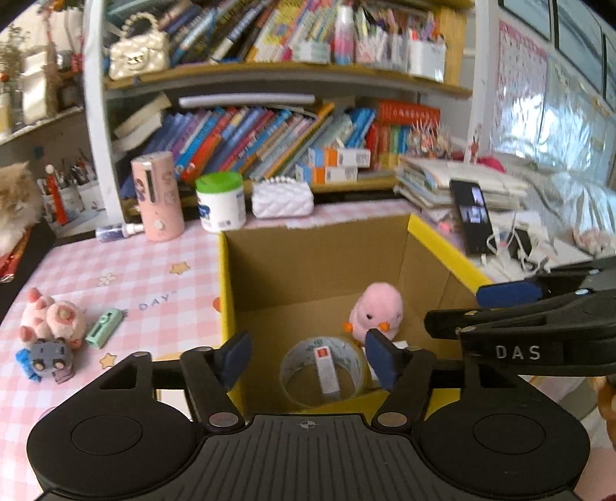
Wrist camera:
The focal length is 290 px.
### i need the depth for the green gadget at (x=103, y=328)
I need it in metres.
~0.30 m

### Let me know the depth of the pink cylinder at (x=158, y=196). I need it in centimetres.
~46 cm

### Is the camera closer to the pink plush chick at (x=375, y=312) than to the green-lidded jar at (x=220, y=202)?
yes

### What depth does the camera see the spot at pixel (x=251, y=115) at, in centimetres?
~59 cm

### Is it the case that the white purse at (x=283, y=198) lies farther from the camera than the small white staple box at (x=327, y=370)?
yes

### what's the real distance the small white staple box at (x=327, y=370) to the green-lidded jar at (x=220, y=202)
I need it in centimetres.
~37 cm

